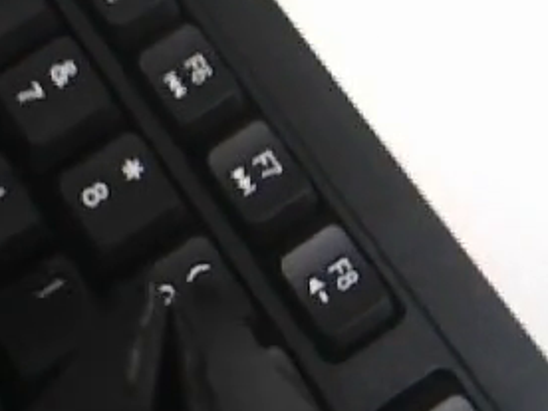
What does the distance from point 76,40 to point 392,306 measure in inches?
2.50

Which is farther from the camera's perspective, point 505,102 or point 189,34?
point 505,102

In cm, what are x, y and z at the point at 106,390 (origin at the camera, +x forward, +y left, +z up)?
(8.8, 1.5, -1.7)

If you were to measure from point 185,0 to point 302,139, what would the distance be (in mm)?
29

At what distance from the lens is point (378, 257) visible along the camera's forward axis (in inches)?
5.88

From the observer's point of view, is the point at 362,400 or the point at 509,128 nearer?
the point at 362,400

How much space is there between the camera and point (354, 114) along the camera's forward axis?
155 mm

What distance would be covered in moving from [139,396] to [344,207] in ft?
0.224

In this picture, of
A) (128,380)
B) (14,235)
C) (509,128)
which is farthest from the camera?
(509,128)

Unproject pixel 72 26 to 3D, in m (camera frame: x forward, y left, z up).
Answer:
(0.153, 0.032, 0.029)

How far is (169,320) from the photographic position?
104mm

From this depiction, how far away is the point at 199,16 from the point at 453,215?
2.18 inches

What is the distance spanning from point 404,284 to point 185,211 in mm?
34

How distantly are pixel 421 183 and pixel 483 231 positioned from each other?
0.042ft

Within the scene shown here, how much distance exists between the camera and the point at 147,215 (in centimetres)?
14.6

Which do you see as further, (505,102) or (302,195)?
(505,102)

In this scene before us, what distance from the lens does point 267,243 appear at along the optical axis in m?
0.147

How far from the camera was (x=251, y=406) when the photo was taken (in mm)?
87

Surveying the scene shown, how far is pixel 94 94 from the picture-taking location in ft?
0.488

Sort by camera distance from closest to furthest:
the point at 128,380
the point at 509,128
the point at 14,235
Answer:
the point at 128,380, the point at 14,235, the point at 509,128

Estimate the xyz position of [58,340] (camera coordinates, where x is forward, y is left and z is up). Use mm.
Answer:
(142, 31, -20)

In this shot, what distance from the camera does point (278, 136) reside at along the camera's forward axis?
0.495 feet

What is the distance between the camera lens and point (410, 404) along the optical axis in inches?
5.73
